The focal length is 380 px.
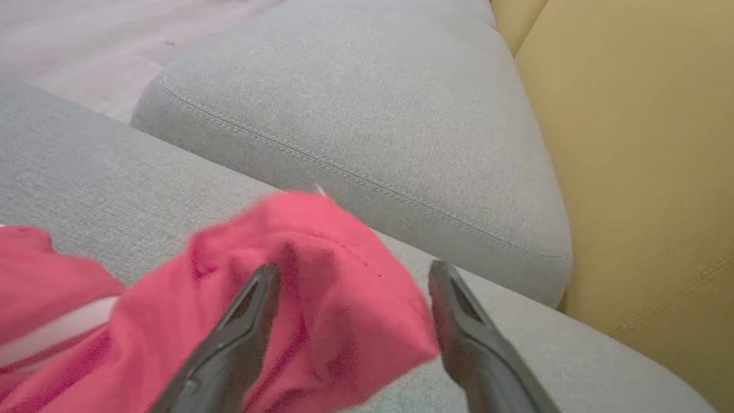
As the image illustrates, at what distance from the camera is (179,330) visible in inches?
4.34

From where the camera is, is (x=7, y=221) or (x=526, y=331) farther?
(x=526, y=331)

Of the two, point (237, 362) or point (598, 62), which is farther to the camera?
point (598, 62)

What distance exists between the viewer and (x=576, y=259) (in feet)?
1.623

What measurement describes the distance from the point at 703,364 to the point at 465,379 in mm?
481

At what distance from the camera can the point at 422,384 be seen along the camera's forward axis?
190 millimetres

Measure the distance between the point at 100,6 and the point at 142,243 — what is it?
1427 mm

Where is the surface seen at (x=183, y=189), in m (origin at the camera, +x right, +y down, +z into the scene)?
(-0.121, -0.011, 0.242)

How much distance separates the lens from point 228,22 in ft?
4.784

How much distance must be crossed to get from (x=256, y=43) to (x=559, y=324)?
1.536 feet

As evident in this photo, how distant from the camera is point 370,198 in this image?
401 millimetres

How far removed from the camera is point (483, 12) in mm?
1438

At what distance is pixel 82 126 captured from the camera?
10.01 inches

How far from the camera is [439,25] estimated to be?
88.4cm

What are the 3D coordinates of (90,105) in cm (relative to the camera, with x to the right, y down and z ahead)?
(-62.8, -23.0, 83.3)

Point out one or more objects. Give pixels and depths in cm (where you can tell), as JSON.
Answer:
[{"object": "blurred red cloth", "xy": [317, 304]}, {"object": "yellow backrest", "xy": [683, 129], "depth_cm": 44.5}]

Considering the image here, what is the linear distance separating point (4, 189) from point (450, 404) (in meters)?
0.260

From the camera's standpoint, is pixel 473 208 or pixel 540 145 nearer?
pixel 473 208
